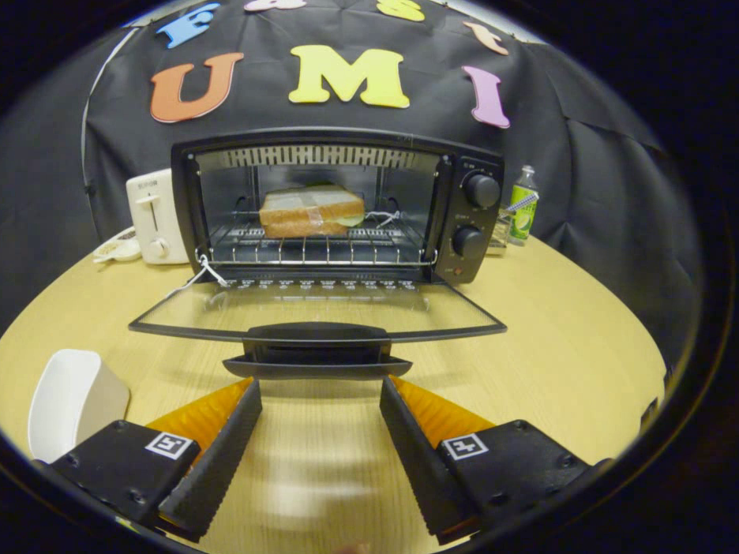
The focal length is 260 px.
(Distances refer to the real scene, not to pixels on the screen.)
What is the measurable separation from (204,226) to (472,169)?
286mm

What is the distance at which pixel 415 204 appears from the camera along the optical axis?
31.0cm

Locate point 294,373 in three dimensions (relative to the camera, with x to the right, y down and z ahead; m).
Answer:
(-0.040, 0.062, 0.130)

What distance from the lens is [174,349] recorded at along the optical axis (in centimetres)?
18.1

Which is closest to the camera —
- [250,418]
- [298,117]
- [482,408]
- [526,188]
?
[250,418]

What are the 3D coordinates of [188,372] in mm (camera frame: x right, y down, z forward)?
(-149, 92, 164)

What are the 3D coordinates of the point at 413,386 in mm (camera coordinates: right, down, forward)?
(27, 70, 133)

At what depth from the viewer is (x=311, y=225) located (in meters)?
0.24

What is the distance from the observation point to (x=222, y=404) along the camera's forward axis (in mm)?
98

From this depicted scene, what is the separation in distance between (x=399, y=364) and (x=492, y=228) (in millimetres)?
224

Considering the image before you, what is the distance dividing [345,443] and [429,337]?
98 mm

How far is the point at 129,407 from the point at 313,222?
0.26m

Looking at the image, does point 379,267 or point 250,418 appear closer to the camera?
point 250,418

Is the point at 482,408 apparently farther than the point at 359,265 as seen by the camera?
No

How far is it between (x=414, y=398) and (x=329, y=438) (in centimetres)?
7.3

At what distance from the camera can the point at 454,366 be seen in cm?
21.4

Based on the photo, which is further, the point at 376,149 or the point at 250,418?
the point at 376,149

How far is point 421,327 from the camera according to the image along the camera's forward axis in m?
0.26

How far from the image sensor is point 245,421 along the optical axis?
0.10 meters

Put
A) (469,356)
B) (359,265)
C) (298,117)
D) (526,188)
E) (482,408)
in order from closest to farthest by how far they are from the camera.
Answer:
(482,408) < (469,356) < (359,265) < (526,188) < (298,117)

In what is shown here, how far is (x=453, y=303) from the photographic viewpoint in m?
0.30

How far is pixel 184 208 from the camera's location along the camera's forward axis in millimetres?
197

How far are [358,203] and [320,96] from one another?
58.5 cm
